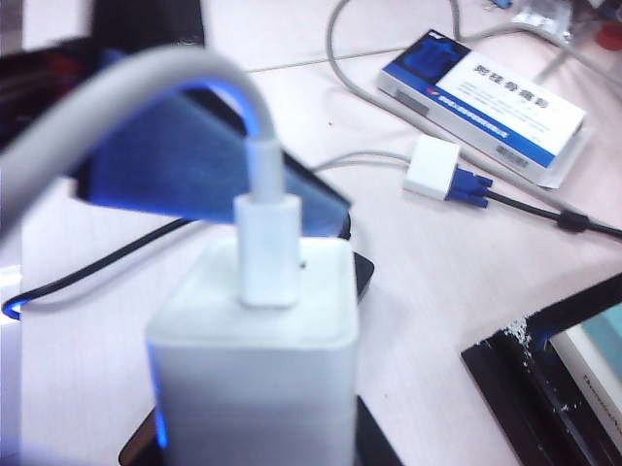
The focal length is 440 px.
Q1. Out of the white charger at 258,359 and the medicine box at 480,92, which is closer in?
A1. The white charger is closest.

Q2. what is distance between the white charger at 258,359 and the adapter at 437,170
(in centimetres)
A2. It's about 36.5 centimetres.

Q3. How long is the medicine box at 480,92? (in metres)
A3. Approximately 0.201 metres.

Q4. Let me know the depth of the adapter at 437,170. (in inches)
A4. I'd say 15.9 inches.

